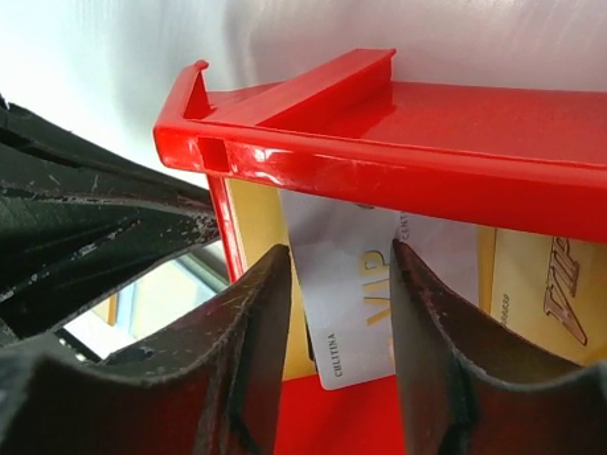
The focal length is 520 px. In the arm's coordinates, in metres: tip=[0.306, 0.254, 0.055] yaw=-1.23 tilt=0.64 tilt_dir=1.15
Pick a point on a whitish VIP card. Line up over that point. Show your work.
Whitish VIP card: at (340, 238)
Where the gripper would land: (340, 254)
Gap right in the picture ≈ 0.003 m
Gap up in the picture ≈ 0.008 m
Picture right, in the arm's axes = (cos(yaw), sin(yaw)) = (cos(-1.23), sin(-1.23)) = (0.334, -0.942)
Picture up, in the arm's axes = (-sin(yaw), cos(yaw)) = (0.942, 0.334)
Move = gap right · picture right + gap up · picture up = 0.003 · (0.334, -0.942) + 0.008 · (0.942, 0.334) = (0.009, 0.000) m
Target = tip + move = (0.306, 0.254) + (0.009, 0.000) = (0.315, 0.254) m
Length of the move = √(0.009² + 0.000²) = 0.009 m
Lined up before the move (within 0.02 m)? 0.009 < 0.02, so yes
